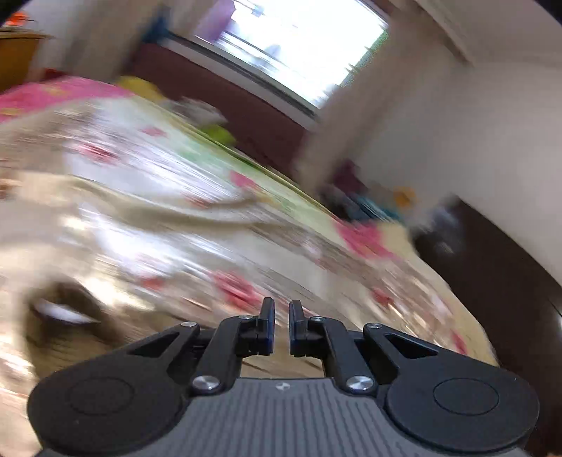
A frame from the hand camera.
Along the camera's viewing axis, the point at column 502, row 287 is 83 cm out.
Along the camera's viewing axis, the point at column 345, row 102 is 172 cm out.
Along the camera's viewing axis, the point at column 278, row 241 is 69 cm out.
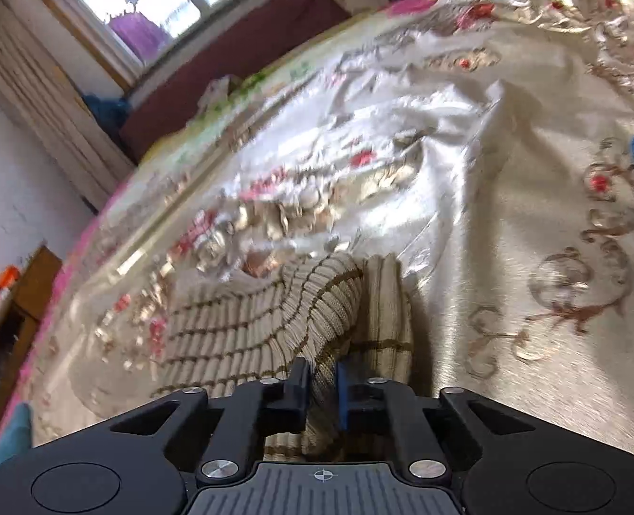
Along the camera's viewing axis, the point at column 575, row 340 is 12 cm out.
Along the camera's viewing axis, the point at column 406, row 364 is 14 cm out.
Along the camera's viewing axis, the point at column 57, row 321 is 69 cm out.
